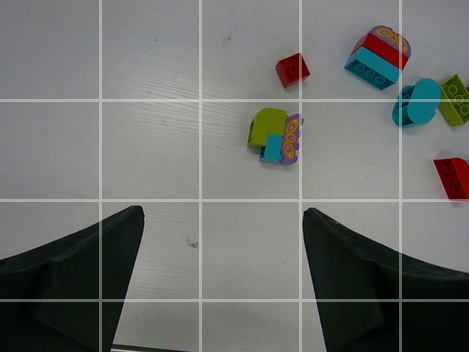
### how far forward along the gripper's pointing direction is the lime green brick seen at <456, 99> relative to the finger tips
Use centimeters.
25.5

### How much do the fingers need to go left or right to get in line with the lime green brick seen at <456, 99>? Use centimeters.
right by 31.5

